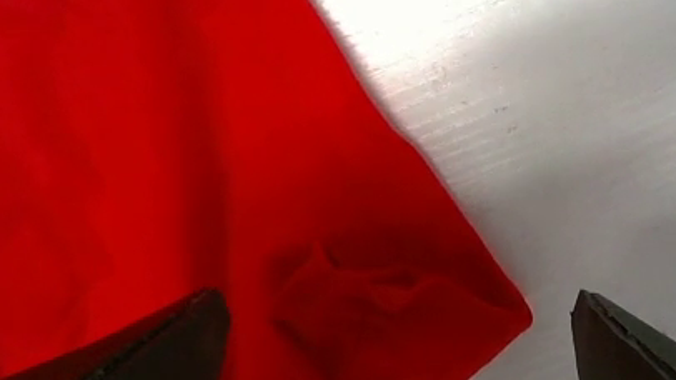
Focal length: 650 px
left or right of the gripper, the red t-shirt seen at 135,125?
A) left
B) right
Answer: A
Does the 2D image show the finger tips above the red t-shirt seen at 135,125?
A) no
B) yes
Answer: A
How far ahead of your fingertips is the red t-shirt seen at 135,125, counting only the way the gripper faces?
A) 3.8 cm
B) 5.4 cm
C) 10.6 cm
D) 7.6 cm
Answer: A
